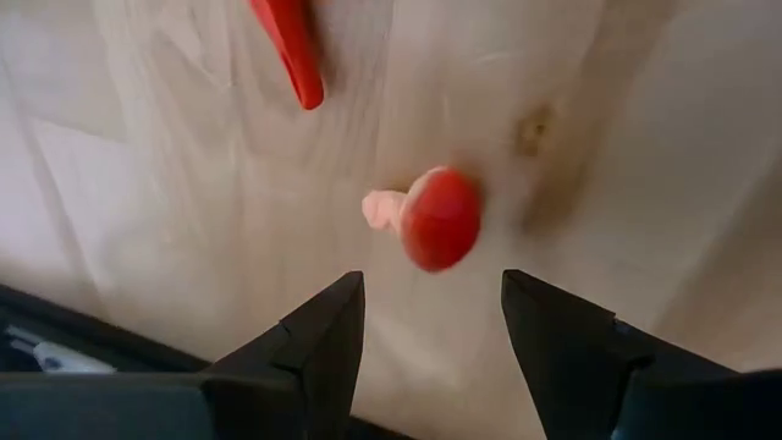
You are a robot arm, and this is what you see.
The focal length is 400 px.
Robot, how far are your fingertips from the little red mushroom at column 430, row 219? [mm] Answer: That's about 24 mm.
